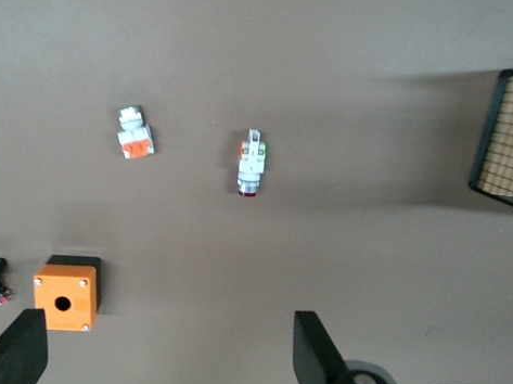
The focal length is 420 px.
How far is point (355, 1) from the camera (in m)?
0.51
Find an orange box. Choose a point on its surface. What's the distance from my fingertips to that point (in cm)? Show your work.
Where the fingertips would meet: pixel (170, 334), depth ≈ 16.4 cm
Orange box: pixel (66, 284), depth ≈ 53.1 cm
Ahead = object depth - fingertip depth = 53.1 - 16.4 = 36.7 cm
Right of the fingertips ≈ -15.4 cm
Down from the fingertips ≈ 7.5 cm
Straight-line distance = sqrt(ahead^2 + right^2 + down^2) = sqrt(36.7^2 + (-15.4)^2 + 7.5^2) = 40.5 cm
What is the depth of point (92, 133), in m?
0.55
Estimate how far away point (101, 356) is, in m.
0.63
